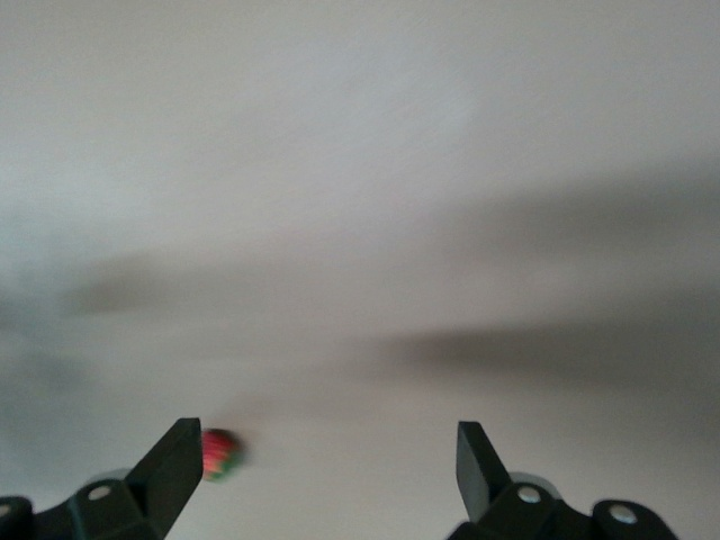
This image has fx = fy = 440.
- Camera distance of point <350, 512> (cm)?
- 30.8 cm
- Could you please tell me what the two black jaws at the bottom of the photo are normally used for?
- Gripping and holding objects
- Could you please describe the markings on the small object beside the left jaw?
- It is mostly red with lighter pinkish streaks and a patch of green near its lower edge.
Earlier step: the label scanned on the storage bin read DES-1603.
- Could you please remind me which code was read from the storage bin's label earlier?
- The code read from the storage bin's label was DES-1603.
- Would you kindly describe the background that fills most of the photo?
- A plain, pale greyish surface with soft shadows
